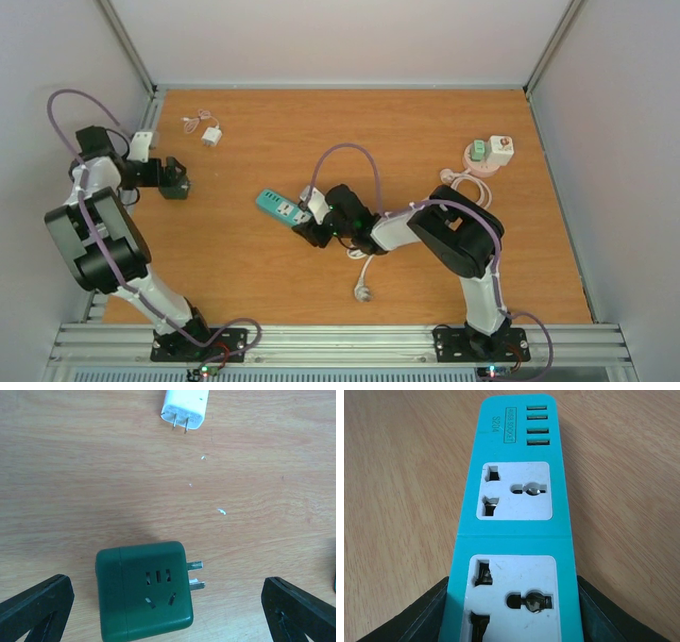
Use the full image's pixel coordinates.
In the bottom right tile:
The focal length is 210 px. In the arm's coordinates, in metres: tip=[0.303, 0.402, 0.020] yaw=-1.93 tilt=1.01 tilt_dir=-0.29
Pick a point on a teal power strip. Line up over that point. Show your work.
Teal power strip: pixel (517, 522)
Spot straight below the gripper: (512, 587)
Error right in the picture ≈ 0.005 m
Error up in the picture ≈ 0.022 m
Picture right, in the arm's axes = (cos(yaw), sin(yaw)) = (cos(-1.93), sin(-1.93)) = (-0.352, -0.936)
Picture up, in the arm's axes = (-sin(yaw), cos(yaw)) = (0.936, -0.352)
Move = error right * picture right + error up * picture up = 0.005 * (-0.352, -0.936) + 0.022 * (0.936, -0.352) = (0.019, -0.012) m
Goal = tip + move = (0.303, 0.402) + (0.019, -0.012) = (0.322, 0.390) m
Distance to move = sqrt(0.019^2 + (-0.012)^2) = 0.022 m
Lined up to begin with (within 0.02 m)? 0.022 >= 0.02, so no
